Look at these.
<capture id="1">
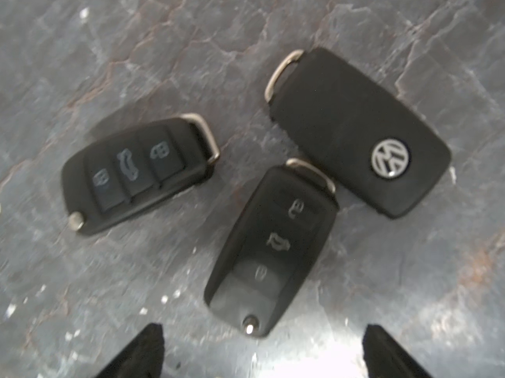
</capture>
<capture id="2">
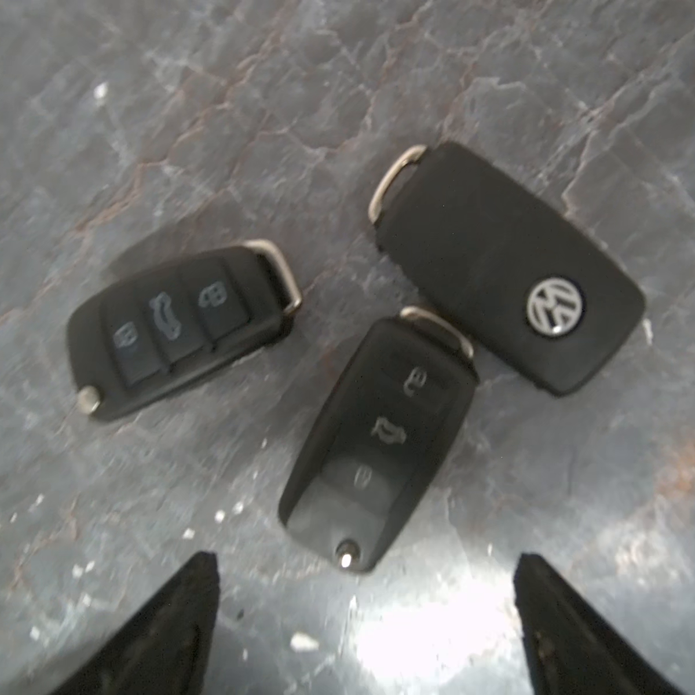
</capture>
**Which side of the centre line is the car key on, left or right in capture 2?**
left

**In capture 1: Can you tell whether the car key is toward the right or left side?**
left

